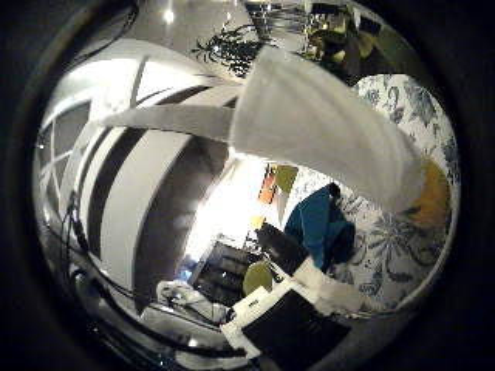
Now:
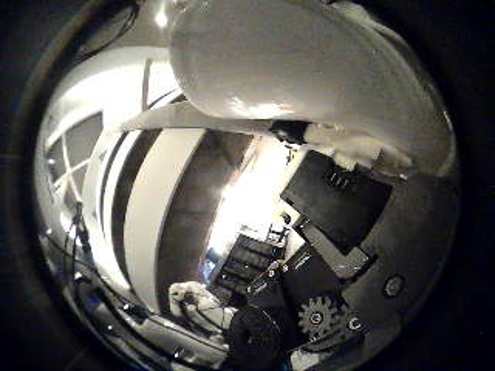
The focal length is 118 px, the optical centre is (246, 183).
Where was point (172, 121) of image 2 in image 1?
[159, 122]
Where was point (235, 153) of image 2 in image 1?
[217, 161]
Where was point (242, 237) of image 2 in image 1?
[219, 245]
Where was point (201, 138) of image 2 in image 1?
[186, 142]
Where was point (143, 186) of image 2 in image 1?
[121, 188]
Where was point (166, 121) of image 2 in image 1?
[153, 122]
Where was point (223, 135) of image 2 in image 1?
[207, 142]
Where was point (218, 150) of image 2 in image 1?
[201, 156]
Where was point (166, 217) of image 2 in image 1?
[145, 219]
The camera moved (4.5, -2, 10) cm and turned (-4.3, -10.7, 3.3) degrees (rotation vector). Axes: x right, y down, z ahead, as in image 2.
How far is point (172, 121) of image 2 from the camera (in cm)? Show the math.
In image 1: (159, 122)
Lens distortion: too large to triangulate
Estimated depth ~ 199.7 cm
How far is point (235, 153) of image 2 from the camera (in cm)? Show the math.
In image 1: (217, 161)
Lens distortion: small
With the camera's turn undone = (217, 161) rotated by (4.3, 10.7, -3.3) degrees = (238, 154)
Shift in x = 238 - 235 = 3 px, too small to triangulate
Estimated depth ~ 305.7 cm
